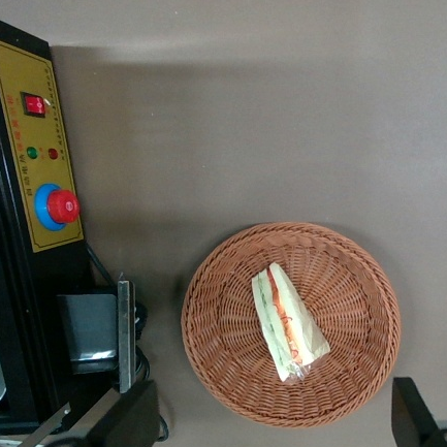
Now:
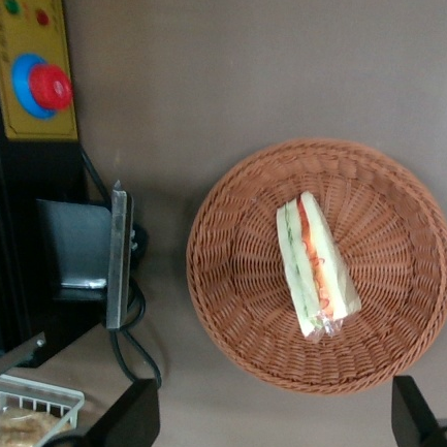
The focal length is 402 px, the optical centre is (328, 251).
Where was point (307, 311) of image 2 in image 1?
[282, 361]
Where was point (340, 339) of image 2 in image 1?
[316, 377]
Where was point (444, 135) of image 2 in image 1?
[378, 205]
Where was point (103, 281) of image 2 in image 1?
[113, 353]
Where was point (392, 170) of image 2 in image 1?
[338, 241]
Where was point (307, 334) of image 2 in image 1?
[284, 380]
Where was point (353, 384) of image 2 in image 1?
[330, 415]
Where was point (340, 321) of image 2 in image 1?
[308, 366]
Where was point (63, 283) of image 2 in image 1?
[81, 358]
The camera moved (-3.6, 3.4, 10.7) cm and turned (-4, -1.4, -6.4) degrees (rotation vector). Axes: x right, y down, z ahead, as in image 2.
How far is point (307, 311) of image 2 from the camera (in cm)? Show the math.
Match in image 1: (282, 361)
Lens distortion: small
With the camera's turn undone = (282, 361) rotated by (4, 1.4, 6.4) degrees = (282, 326)
Disparity in x = 282 - 307 = -25 px
Pixels from centre = 282 - 328 = -46 px
Depth = (focal length * move right - pixels from centre * move ahead) / disparity = (402 * (-3.6) - (-46) * 10.7) / (-25) = (-1447.2 - (-492.2)) / (-25) = -955 / (-25) = 38.2 cm
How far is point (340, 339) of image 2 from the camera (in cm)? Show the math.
Match in image 1: (316, 377)
Lens distortion: small
With the camera's turn undone = (316, 377) rotated by (4, 1.4, 6.4) degrees = (314, 345)
Disparity in x = 314 - 340 = -26 px
Pixels from centre = 314 - 328 = -14 px
Depth = (focal length * move right - pixels from centre * move ahead) / disparity = (402 * (-3.6) - (-14) * 10.7) / (-26) = (-1447.2 - (-149.8)) / (-26) = -1297.4 / (-26) = 49.9 cm
